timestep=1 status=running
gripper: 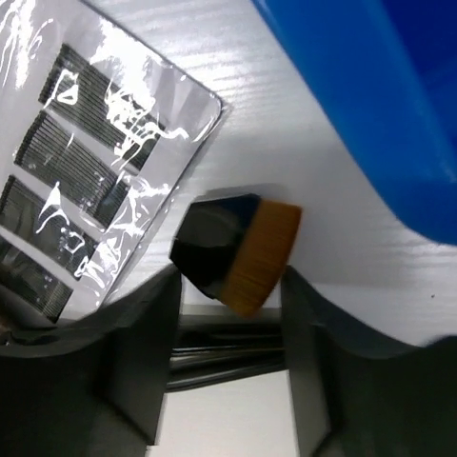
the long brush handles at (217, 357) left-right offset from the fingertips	0.6 centimetres to the left
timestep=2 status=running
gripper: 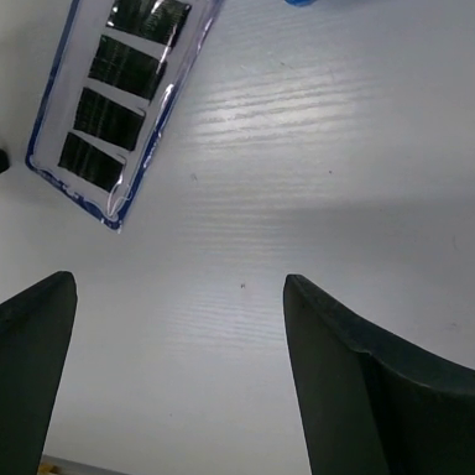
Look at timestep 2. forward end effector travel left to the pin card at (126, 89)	14.2 centimetres
